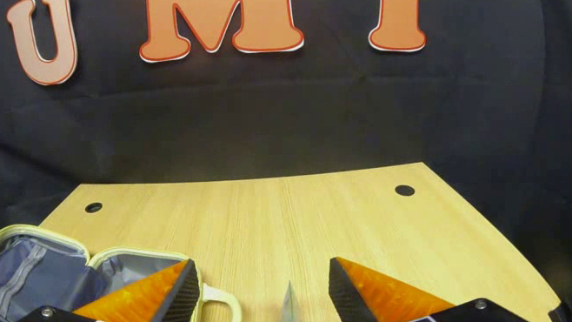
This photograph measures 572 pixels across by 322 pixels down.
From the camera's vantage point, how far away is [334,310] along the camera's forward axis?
1.285 ft

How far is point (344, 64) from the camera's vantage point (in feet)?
2.022

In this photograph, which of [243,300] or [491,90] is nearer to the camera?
[243,300]

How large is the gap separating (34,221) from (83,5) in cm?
84.1

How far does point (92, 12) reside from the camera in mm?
445

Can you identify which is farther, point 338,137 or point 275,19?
point 338,137

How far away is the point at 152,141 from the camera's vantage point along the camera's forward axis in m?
0.689

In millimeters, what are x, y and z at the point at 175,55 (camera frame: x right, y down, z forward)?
(-245, -268, 551)

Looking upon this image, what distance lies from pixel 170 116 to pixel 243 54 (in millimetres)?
254

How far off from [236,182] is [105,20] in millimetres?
601

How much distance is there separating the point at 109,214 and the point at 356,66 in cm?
76.9

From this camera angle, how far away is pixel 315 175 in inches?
31.59

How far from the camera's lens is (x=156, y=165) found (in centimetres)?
74.1

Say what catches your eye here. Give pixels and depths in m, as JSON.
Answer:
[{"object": "suitcase", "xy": [46, 269], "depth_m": 0.367}, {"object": "small pale tube", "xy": [289, 317], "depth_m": 0.382}, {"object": "table", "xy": [307, 212], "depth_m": 0.648}]

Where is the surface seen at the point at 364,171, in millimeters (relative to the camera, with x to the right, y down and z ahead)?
(235, 36, 812)

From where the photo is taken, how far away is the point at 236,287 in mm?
446

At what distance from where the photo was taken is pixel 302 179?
78.5 cm

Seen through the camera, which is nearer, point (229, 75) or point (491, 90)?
point (229, 75)
